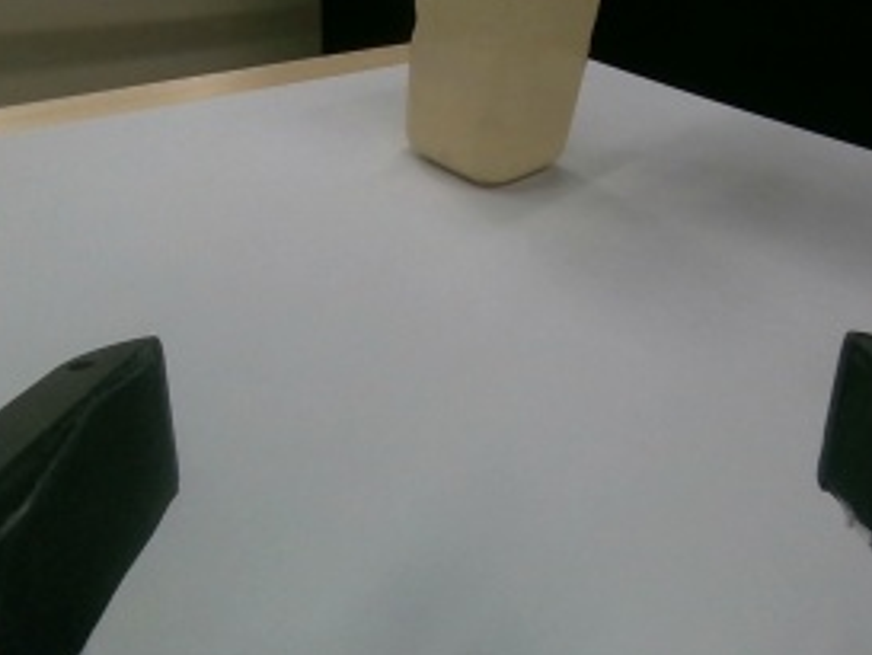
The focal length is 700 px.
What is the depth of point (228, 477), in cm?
21.5
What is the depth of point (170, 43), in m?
1.543
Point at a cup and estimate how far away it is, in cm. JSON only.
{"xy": [496, 71], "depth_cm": 36.5}
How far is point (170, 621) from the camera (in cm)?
17.6
